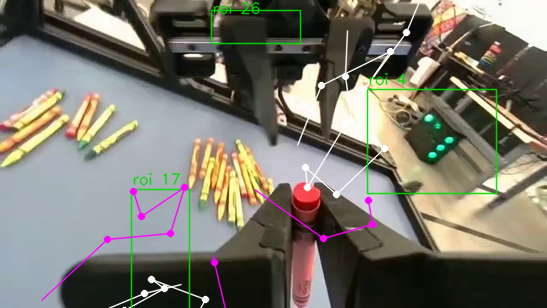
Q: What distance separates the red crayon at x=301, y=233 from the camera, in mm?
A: 95 mm
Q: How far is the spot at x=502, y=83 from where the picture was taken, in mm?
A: 3347 mm
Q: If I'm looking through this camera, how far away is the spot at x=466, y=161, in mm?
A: 3152 mm
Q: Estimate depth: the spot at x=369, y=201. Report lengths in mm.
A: 526 mm
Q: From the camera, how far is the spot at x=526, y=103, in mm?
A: 3205 mm
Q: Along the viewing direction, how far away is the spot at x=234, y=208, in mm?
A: 357 mm
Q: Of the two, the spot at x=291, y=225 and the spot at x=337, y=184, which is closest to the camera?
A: The spot at x=291, y=225
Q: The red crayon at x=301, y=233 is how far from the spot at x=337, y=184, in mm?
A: 440 mm
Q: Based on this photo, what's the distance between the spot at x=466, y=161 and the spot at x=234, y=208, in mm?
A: 3602 mm
